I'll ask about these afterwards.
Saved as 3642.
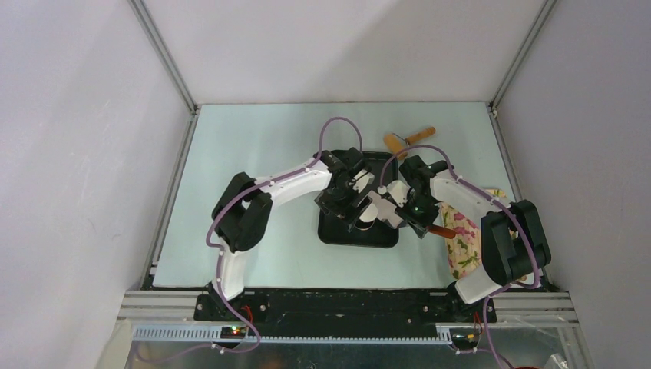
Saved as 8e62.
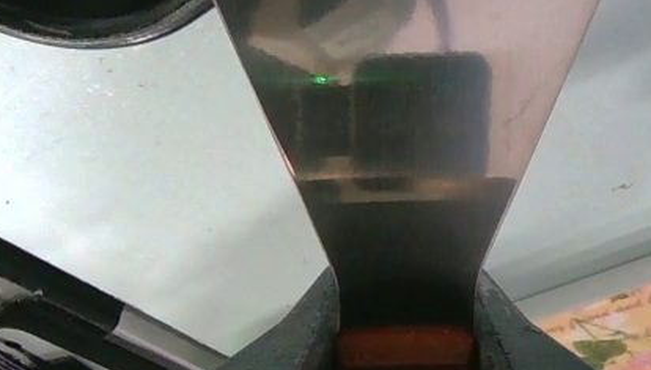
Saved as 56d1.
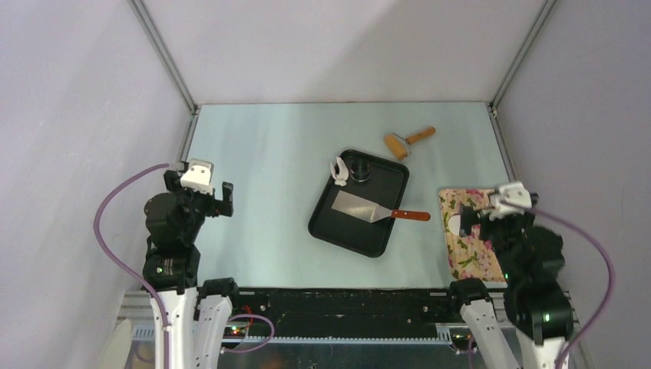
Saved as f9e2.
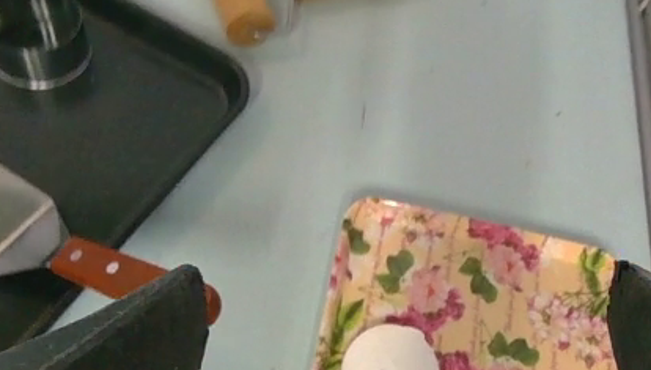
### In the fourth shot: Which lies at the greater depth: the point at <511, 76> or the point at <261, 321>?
The point at <511, 76>.

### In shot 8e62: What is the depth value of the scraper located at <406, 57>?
About 0.083 meters.

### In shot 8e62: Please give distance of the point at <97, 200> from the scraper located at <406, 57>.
About 0.159 meters.

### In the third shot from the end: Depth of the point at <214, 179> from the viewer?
About 0.203 meters.

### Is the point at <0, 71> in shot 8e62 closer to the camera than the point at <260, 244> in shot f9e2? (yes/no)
Yes.

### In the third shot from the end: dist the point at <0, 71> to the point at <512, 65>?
About 0.146 meters.

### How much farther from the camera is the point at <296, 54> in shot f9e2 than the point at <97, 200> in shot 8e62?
0.350 meters.

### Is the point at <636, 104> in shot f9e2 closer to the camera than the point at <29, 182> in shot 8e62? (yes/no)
No.

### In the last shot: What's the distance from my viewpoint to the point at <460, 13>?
About 0.621 meters.

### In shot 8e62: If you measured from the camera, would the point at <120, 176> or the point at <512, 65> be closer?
The point at <512, 65>.

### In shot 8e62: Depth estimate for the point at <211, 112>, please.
About 0.183 meters.

